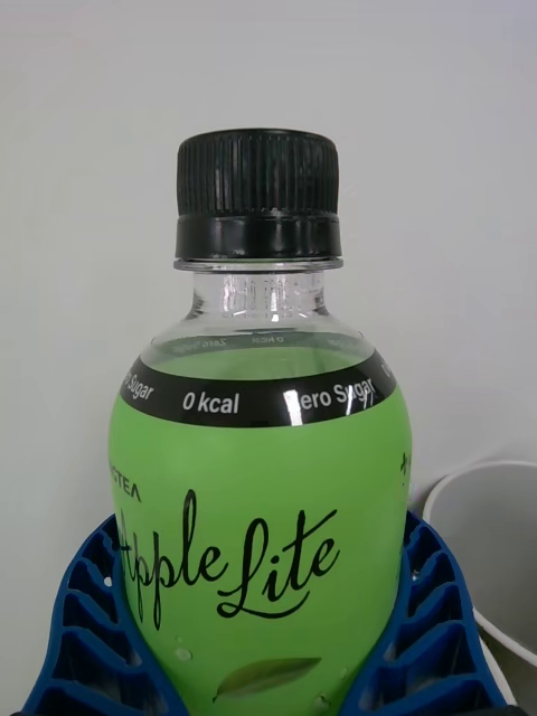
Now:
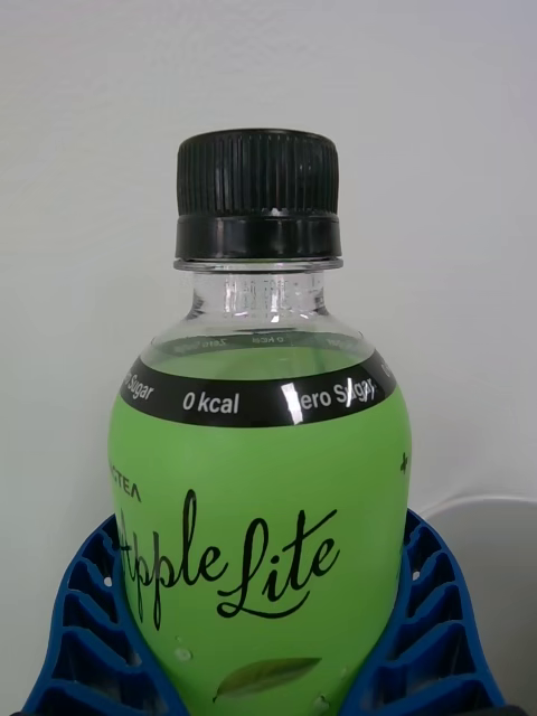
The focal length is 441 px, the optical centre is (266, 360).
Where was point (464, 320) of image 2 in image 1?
[504, 314]
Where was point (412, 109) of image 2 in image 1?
[476, 137]
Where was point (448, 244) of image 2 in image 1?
[496, 251]
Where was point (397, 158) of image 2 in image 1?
[460, 179]
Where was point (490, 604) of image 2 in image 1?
[505, 550]
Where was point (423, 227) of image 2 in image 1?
[476, 237]
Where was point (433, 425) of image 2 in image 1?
[470, 401]
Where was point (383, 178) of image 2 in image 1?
[446, 197]
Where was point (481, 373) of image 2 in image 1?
[515, 359]
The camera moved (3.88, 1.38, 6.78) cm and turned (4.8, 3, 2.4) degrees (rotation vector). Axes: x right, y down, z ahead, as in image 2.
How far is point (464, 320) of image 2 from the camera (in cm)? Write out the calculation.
In image 1: (504, 314)
Lens distortion: small
Without the rotation = (504, 314) rotated by (-4.8, -3, -2.4) degrees = (472, 343)
Shift in y = 343 − 320 = 23 px
Pixels from centre = 343 − 360 = -17 px
Depth = (focal length × move down − pixels from centre × move ahead) ÷ shift = (441 × 1.38 − (-17) × 6.78) ÷ 23 = (608.58 − (-115.26)) ÷ 23 = 723.84 ÷ 23 = 31.5 cm
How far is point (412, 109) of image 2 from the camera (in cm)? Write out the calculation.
In image 1: (476, 137)
Lens distortion: small
Without the rotation = (476, 137) rotated by (-4.8, -3, -2.4) degrees = (433, 178)
Shift in y = 178 − 109 = 69 px
Pixels from centre = 178 − 360 = -182 px
Depth = (focal length × move down − pixels from centre × move ahead) ÷ shift = (441 × 1.38 − (-182) × 6.78) ÷ 69 = (608.58 − (-1233.96)) ÷ 69 = 1842.54 ÷ 69 = 26.7 cm
